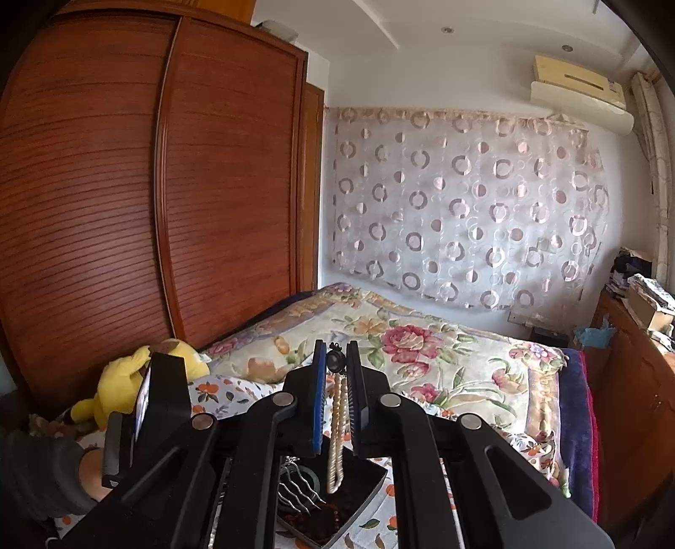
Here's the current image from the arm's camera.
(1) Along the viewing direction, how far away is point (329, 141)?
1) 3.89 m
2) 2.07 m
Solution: 2
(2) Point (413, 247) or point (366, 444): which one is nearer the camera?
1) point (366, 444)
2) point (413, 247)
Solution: 1
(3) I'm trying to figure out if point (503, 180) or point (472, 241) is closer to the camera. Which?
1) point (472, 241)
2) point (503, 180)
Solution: 2
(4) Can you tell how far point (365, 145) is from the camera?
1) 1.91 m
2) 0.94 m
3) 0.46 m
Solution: 1
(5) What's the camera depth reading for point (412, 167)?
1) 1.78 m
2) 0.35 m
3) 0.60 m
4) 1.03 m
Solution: 1
